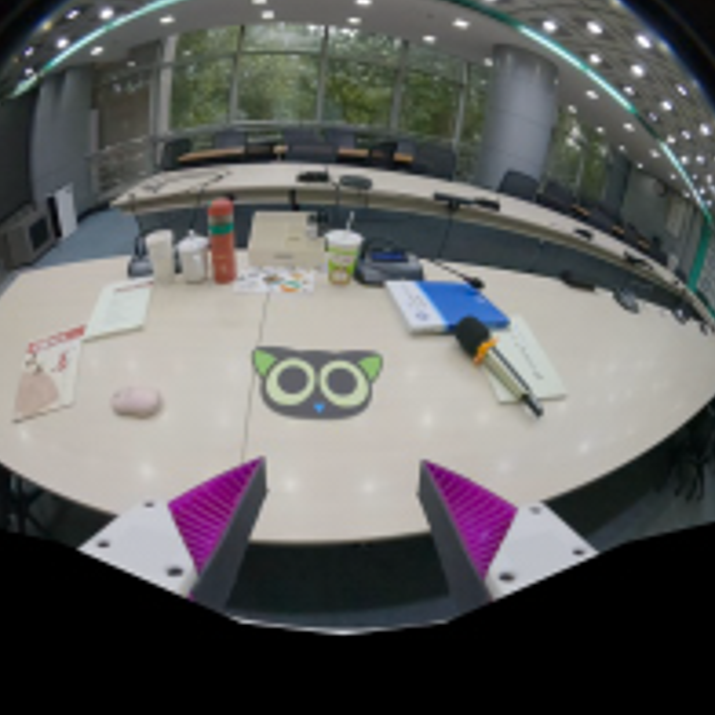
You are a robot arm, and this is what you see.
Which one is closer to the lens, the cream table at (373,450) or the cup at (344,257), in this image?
cream table
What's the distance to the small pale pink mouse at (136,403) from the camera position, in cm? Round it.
44
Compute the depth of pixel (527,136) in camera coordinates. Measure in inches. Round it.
110
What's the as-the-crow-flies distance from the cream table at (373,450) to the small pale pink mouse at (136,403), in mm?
404
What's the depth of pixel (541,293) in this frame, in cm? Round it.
101
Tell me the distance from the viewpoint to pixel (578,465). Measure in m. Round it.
0.49
